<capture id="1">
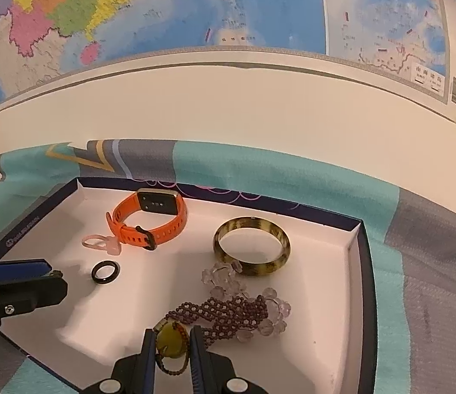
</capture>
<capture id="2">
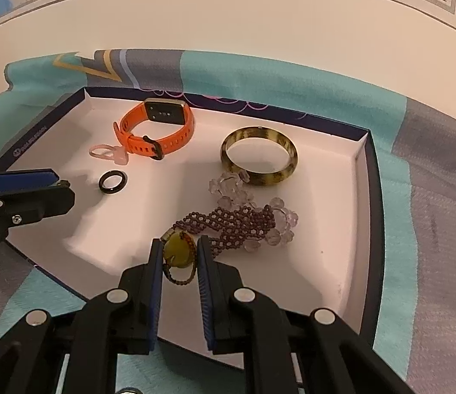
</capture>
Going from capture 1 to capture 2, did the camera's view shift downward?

yes

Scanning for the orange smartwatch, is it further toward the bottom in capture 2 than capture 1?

no

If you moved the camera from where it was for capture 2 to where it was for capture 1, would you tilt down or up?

up

